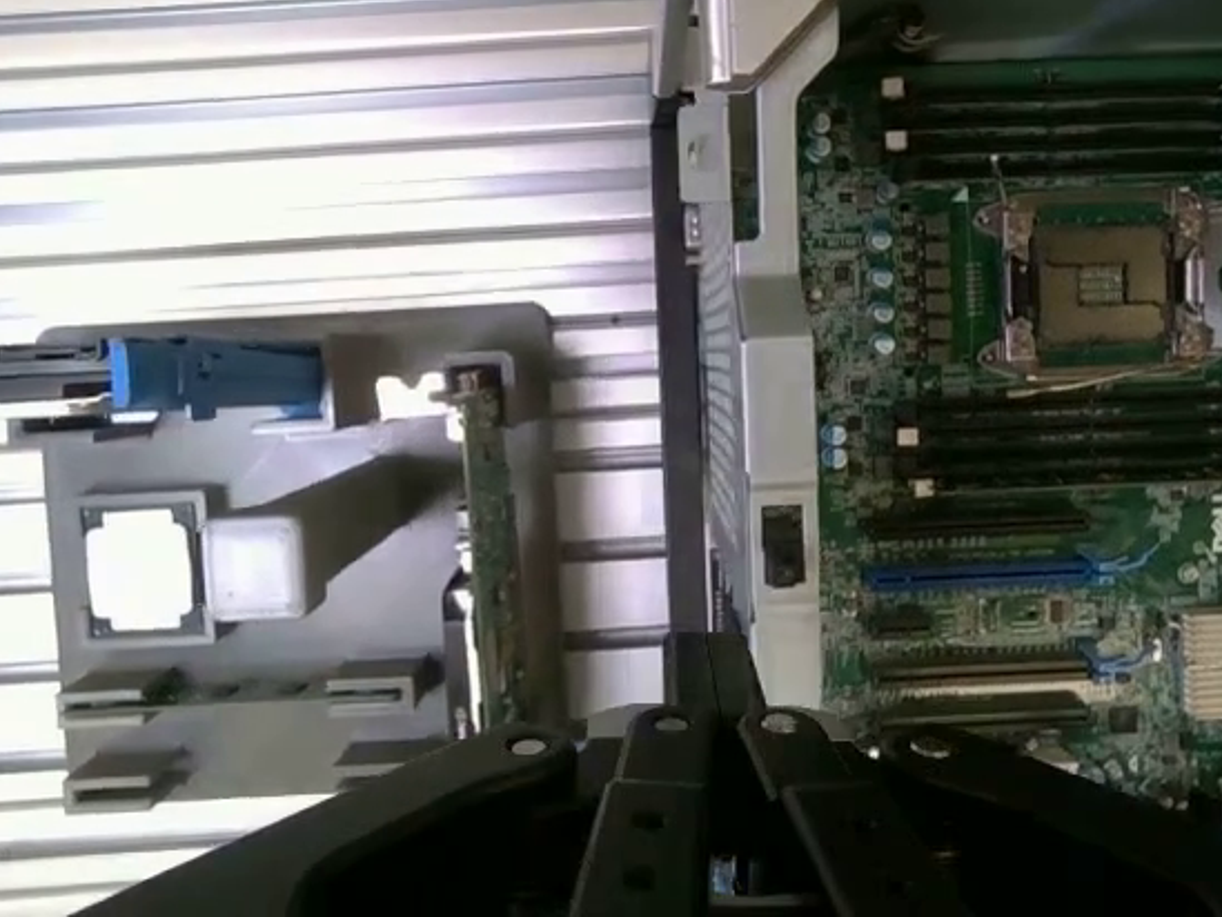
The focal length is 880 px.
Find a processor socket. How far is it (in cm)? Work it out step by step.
Pixel: (1109, 270)
Endpoints: (1002, 283), (1218, 283)
Size in the image = 1218 - 1002 = 216 px
True size ~ 8.5 cm
Distance from the camera = focal length * true size / size in the image = 880 * 8.5 / 216 = 34.6 cm
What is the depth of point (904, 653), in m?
0.360
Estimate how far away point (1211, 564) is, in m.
0.359
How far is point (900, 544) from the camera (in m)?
0.358
